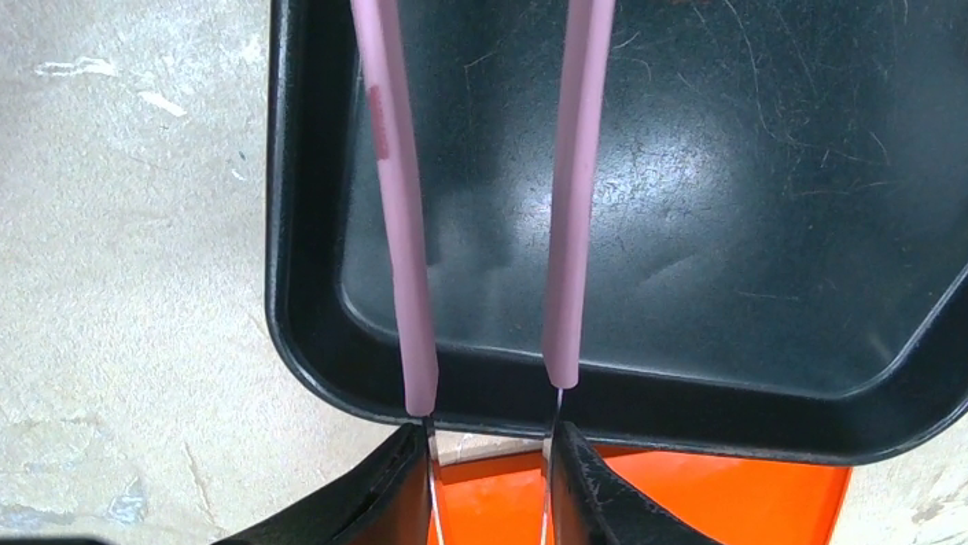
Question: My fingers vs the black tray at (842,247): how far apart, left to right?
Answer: The TCP must translate sideways to align with the black tray at (842,247), by 113 millimetres right.

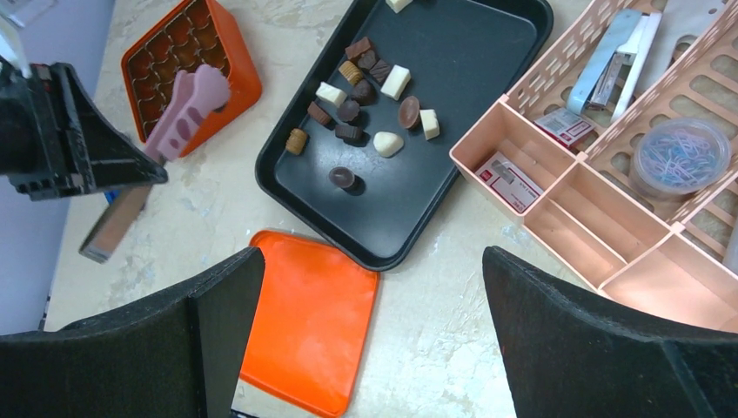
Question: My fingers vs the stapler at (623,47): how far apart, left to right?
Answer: The TCP must translate sideways to align with the stapler at (623,47), by 230 millimetres right.

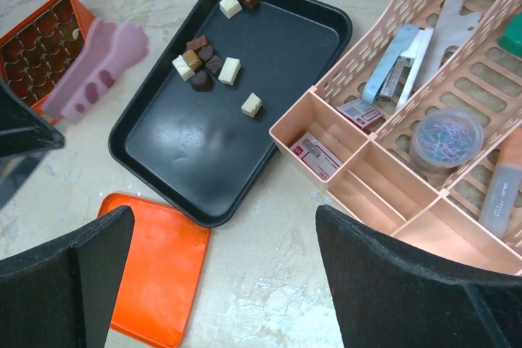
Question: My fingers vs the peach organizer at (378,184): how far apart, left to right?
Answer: The TCP must translate sideways to align with the peach organizer at (378,184), by 180 millimetres right.

